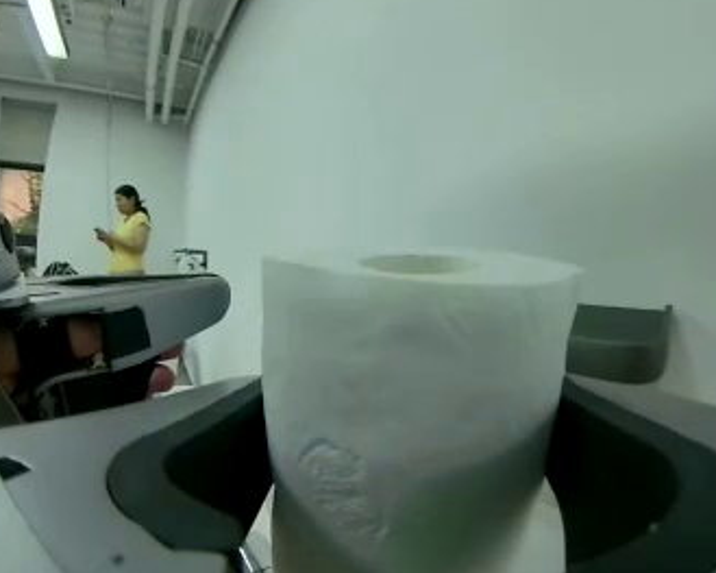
- How far apart, point to point, are the point at (523, 225) and the person at pixel (125, 229)? Roughly is fine. It may not be in the frame, in which case answer None.
- 124 inches.
- How far apart, point to point, are the white toilet paper roll at pixel (408, 439) and the point at (688, 138)? Roughly is fine. It may not be in the frame, in which case answer None.
- 11 inches.
